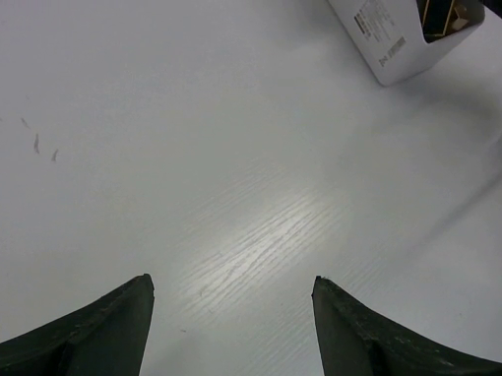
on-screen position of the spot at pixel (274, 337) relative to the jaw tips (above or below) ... Below
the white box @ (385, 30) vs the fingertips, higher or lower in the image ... Higher
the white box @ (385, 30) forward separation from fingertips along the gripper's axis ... 13.0 in
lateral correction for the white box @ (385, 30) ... Right
